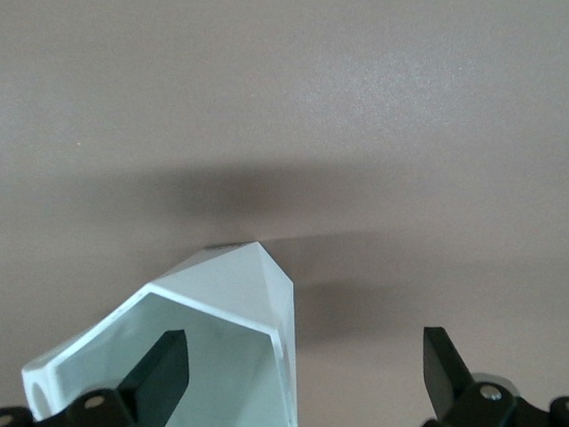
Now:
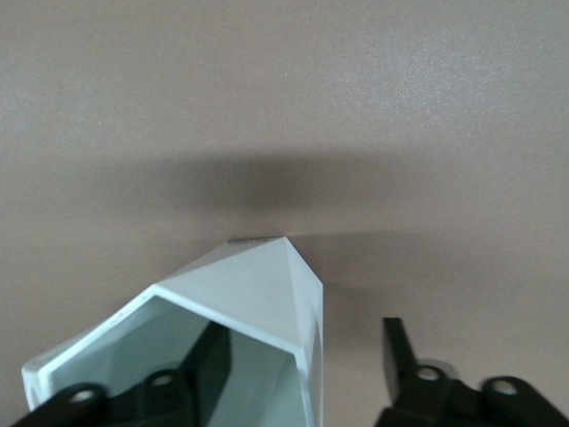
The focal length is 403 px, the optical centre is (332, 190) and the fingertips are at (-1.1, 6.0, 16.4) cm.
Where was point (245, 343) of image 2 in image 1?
[223, 340]
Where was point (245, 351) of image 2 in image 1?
[225, 345]
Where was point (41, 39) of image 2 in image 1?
[20, 67]
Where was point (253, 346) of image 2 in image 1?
[232, 340]
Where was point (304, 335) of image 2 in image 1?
[279, 327]
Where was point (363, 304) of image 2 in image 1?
[330, 298]
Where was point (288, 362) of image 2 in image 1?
[265, 353]
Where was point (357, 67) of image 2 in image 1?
[316, 88]
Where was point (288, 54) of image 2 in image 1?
[254, 77]
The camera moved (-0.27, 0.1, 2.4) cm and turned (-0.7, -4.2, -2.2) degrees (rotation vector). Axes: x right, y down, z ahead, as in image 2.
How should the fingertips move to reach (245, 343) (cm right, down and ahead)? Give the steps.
In image 1: (223, 340)
Lens distortion: small
Without the rotation = (223, 340) rotated by (0.7, 4.2, 2.2) degrees = (249, 328)
Disparity in y = 328 - 343 = -15 px
Pixels from centre = 328 - 190 = 138 px
Depth = (focal length · move down - pixels from centre · move ahead) / disparity = (403 · 0.1 - 138 · 2.4) / (-15) = (40.3 - 331.2) / (-15) = -290.9 / (-15) = 19.4 cm
Right of the camera = (x - centre x) · depth / focal length = (245 - 332) · 19.4 / 403 = -4.2 cm
Down from the camera = (y - centre y) · depth / focal length = (343 - 190) · 19.4 / 403 = 7.4 cm
Offset = (right, down, depth) - fingertips = (-4.2, 7.4, 19.4) - (-1.1, 6.0, 16.4) = (-3.1, 1.4, 3.0) cm
Would the fingertips close on that exact spot? no
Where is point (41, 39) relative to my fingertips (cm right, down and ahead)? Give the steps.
In image 1: (20, 67)
Lens distortion: small
Without the rotation = (20, 67) rotated by (0.7, 4.2, 2.2) degrees = (68, 57)
Disparity in x = 68 - 41 = 27 px
Pixels from centre = 68 - 332 = -264 px
Depth = (focal length · move right - pixels from centre · move ahead) / disparity = (403 · (-0.27) - (-264) · 2.4) / 27 = (-108.81 - (-633.6)) / 27 = 524.79 / 27 = 19.4 cm
Right of the camera ≈ -14.2 cm
Down from the camera ≈ -7.3 cm
Offset = (right, down, depth) - fingertips = (-14.2, -7.3, 19.4) - (-1.1, 6.0, 16.4) = (-13.1, -13.3, 3.0) cm
Would the fingertips close on that exact spot? no
